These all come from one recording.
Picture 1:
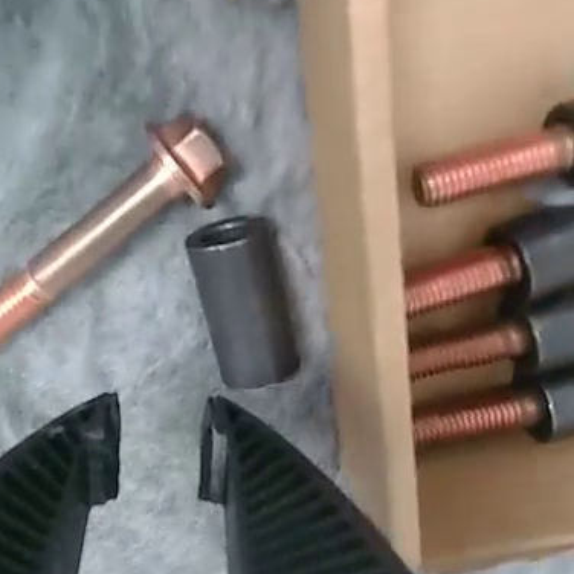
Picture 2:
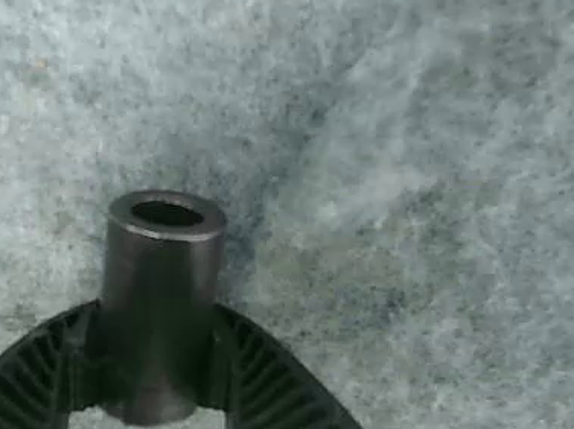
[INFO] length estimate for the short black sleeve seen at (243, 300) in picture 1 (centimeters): 4
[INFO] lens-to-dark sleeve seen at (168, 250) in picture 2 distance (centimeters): 10
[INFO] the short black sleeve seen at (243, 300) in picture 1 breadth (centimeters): 2
